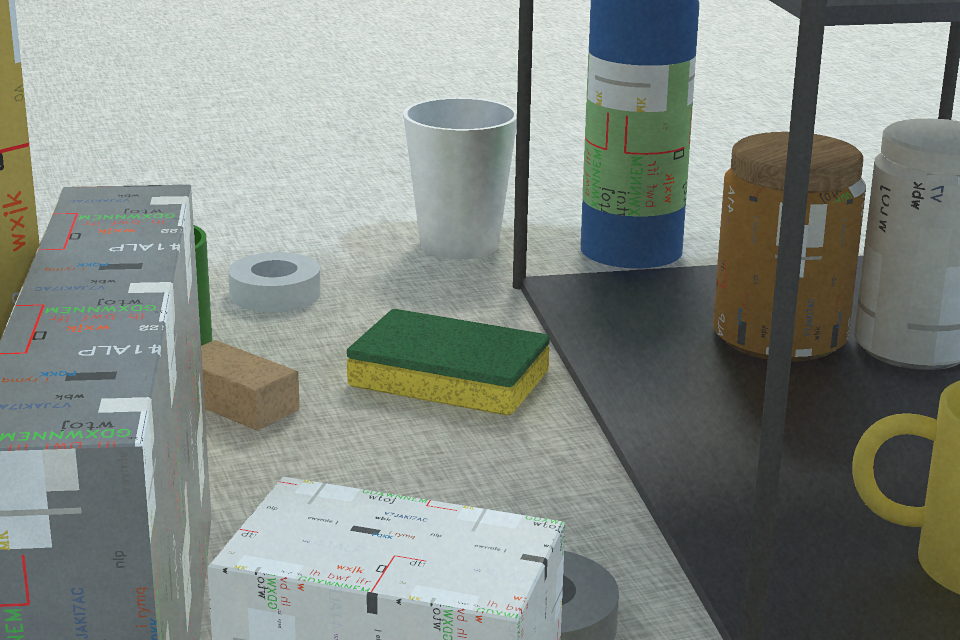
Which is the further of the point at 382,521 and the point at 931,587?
the point at 931,587

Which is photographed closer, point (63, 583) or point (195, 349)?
point (63, 583)

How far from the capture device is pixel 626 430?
921 millimetres

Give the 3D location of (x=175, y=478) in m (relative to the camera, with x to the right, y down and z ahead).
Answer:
(-0.121, 0.063, 0.641)

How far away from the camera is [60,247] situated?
68.7 cm

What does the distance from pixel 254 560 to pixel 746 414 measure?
0.494 metres

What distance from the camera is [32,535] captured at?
53.6cm

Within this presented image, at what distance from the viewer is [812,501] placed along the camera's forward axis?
0.849 metres

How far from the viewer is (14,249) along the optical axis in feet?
2.263

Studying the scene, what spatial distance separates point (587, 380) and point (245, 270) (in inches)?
10.52

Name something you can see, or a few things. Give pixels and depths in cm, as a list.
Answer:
- mug (940, 488): 76.7 cm

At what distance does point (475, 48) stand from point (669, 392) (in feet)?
2.842

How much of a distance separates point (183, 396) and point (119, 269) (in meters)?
0.063

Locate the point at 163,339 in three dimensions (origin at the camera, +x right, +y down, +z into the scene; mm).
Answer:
(-119, 7, 608)

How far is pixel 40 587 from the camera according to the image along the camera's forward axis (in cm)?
54.4

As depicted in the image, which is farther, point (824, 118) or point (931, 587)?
point (824, 118)

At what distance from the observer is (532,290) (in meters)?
1.109

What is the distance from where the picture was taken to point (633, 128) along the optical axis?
1128 millimetres
